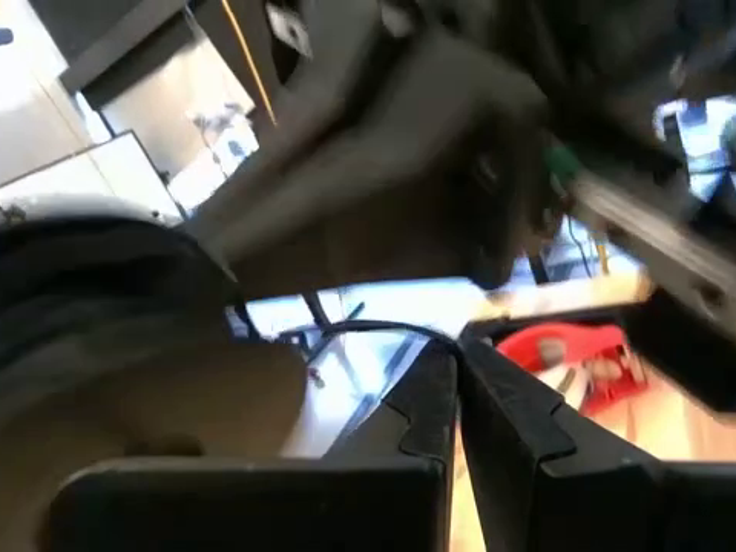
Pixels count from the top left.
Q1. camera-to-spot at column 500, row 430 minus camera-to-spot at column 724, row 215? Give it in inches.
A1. I'd say -0.9 in.

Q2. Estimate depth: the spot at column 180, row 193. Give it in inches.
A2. 162.7 in.

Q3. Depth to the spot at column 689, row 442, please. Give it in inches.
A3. 14.7 in.

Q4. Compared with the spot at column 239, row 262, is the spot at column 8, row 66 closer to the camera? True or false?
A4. False.

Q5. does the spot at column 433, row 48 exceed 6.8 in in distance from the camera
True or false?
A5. False.

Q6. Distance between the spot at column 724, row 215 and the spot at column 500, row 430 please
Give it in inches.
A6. Estimated: 2.5 in.

